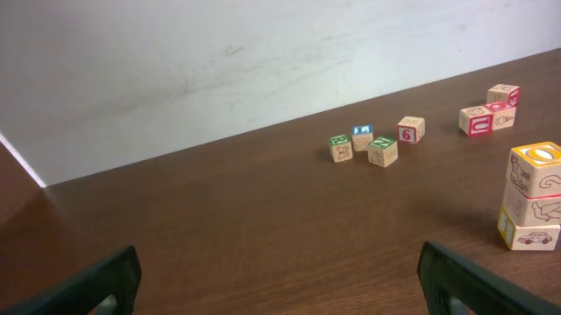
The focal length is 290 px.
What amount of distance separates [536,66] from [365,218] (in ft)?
1.746

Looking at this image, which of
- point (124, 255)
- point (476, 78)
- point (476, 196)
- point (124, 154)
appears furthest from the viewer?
point (124, 154)

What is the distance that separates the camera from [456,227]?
0.289 m

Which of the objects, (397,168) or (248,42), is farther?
(248,42)

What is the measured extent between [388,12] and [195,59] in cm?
38.1

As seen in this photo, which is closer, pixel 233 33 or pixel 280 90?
pixel 233 33

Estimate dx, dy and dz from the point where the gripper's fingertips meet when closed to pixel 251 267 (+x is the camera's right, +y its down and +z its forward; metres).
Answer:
(-0.032, 0.087, 0.218)

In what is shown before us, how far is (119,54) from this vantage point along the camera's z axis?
1.764ft

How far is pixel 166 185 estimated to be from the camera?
1.698 ft

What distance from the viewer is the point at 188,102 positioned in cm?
59.2

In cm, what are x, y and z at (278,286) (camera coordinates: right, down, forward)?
(-0.3, 12.8, 28.3)

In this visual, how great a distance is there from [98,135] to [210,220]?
38.6 centimetres

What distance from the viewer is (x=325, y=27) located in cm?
54.3

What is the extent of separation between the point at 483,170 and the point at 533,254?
127 mm

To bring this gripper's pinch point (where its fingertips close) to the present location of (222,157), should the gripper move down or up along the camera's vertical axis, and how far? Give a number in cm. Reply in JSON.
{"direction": "up", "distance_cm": 3.6}

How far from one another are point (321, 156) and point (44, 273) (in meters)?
0.434

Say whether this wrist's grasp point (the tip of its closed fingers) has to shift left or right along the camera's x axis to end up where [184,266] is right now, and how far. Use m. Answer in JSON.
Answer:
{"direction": "left", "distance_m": 0.114}

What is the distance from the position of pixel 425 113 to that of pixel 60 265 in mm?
625

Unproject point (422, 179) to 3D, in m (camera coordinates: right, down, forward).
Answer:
(0.182, 0.028, 0.363)

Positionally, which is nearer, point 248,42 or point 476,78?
point 248,42

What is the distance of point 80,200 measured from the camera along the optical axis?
552mm

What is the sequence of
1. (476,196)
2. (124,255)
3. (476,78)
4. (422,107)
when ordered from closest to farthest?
1. (124,255)
2. (476,196)
3. (422,107)
4. (476,78)

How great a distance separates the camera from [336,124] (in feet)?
1.825

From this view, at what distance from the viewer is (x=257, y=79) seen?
0.580 meters

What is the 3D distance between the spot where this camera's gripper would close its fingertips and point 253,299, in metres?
0.212

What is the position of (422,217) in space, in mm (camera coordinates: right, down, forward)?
(156, 66, 313)

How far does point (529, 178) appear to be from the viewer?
21.9 cm
